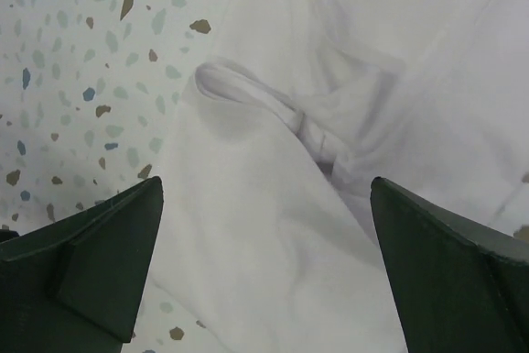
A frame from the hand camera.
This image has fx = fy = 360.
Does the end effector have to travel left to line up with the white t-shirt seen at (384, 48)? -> No
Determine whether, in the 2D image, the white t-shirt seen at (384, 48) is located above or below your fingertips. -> Above
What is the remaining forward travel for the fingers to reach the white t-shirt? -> 116mm
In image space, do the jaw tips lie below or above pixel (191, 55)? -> Below
